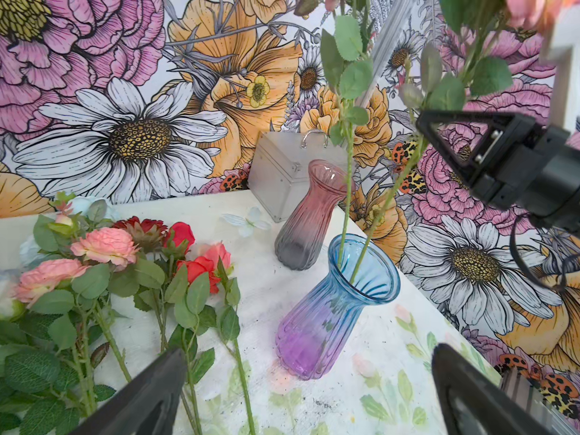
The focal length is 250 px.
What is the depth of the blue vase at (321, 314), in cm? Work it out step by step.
True size ~ 22.8 cm
Opposite edges: (280, 359), (381, 249)
Size in pixels = sqrt((381 - 280)**2 + (359 - 249)**2) = 149 px
Depth = focal length * true size / size in pixels = 250 * 22.8 / 149 = 38.3 cm
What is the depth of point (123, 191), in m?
0.523
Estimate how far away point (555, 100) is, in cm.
19.9
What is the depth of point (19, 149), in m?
0.379
